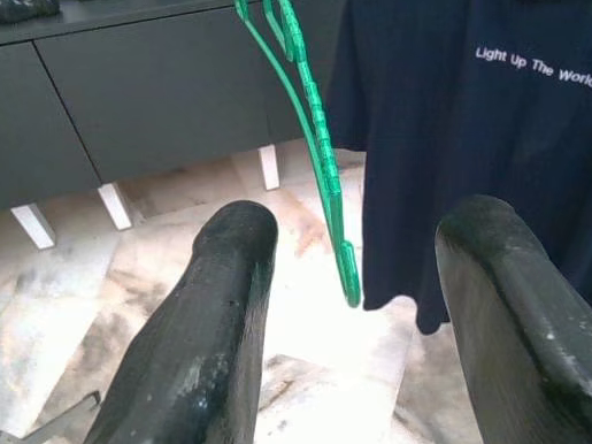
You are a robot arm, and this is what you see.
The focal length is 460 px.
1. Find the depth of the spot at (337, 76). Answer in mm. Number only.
534
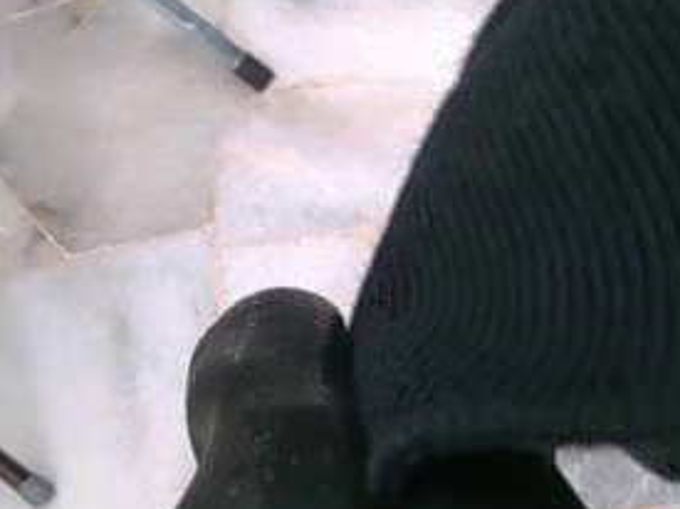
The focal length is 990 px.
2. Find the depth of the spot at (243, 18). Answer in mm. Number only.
947
